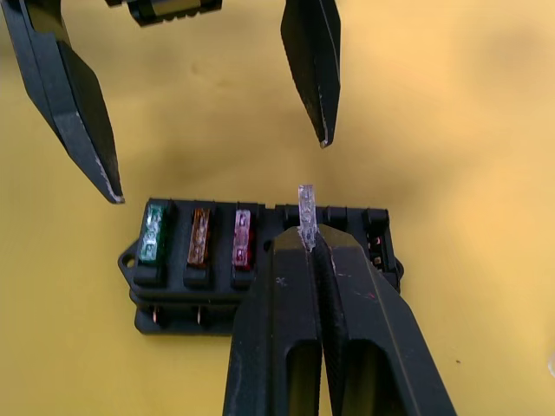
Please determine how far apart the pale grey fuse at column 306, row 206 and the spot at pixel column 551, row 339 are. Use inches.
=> Straight line: 5.1 inches.
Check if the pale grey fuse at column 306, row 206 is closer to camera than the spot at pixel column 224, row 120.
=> yes
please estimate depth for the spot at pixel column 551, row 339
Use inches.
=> 5.6 inches from the camera.
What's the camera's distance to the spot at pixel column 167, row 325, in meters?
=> 0.127 meters.
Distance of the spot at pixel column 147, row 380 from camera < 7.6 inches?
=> yes
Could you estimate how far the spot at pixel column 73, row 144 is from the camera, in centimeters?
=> Depth: 9.8 centimeters.
